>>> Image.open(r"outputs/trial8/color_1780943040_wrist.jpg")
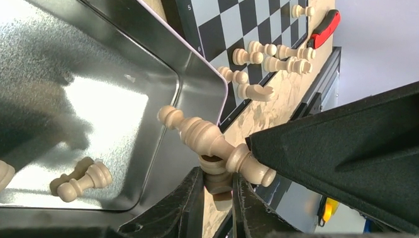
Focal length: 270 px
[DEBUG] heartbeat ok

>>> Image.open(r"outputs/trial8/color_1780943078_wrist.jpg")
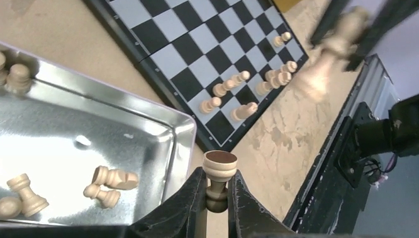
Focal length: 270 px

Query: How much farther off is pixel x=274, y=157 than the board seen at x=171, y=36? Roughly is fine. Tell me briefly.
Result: Approximately 0.07 m.
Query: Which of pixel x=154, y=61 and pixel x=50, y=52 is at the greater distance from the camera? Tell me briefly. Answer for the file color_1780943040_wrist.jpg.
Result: pixel x=154, y=61
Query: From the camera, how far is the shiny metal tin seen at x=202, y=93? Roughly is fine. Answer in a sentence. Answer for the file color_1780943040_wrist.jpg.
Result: It's 0.22 m away.
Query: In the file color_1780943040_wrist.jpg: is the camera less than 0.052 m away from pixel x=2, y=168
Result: nope
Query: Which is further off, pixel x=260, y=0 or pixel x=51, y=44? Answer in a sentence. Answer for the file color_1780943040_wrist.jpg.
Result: Pixel x=260, y=0 is the more distant one.
